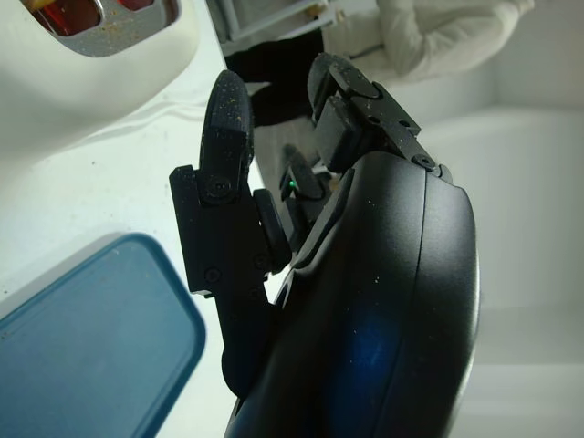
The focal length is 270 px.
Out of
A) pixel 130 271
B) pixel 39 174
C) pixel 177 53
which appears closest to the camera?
pixel 177 53

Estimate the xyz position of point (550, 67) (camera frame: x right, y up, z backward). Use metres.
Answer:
(2.155, 1.176, -2.118)

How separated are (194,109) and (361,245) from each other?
0.39m

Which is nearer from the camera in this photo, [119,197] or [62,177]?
[62,177]

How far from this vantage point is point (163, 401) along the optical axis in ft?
0.87

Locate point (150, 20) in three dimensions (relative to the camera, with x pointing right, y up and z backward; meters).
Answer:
(-0.057, 0.084, -0.118)

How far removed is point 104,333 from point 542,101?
3.23 meters

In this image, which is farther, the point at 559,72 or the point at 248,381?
the point at 559,72

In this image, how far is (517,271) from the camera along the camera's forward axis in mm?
2563

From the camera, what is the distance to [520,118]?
231.5 cm

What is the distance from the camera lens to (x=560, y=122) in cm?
221.2

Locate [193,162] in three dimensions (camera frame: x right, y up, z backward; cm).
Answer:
(-12.1, 7.0, -37.4)

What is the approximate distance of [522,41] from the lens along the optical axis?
7.019ft

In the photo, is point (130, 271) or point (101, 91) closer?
point (101, 91)

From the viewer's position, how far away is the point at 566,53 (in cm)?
203.7

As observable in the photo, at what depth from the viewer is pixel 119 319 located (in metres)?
0.24

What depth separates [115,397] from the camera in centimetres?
22.7

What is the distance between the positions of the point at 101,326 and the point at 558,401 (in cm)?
372.9

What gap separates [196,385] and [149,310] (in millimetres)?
110

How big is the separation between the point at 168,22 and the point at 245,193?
0.10m

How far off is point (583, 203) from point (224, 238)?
3410mm

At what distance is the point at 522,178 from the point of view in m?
2.42

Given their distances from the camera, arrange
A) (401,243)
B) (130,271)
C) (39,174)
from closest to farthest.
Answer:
(401,243)
(39,174)
(130,271)
